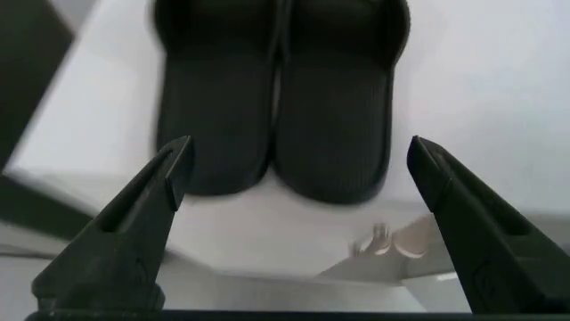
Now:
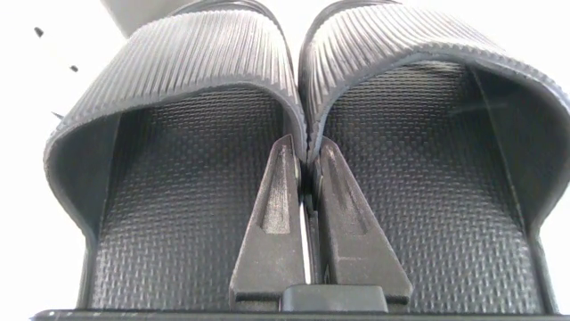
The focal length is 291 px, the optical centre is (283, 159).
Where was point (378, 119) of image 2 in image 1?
out of view
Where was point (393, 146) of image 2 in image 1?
out of view
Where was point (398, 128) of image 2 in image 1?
out of view
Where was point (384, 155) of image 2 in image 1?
out of view
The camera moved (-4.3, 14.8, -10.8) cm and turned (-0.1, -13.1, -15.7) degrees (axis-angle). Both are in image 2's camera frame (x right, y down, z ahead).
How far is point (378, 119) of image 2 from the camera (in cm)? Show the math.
Match in image 1: out of view, so can't triangulate
Estimated depth ≈ 14.2 cm
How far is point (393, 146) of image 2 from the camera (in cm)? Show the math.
Match in image 1: out of view, so can't triangulate
Estimated depth ≈ 14.0 cm
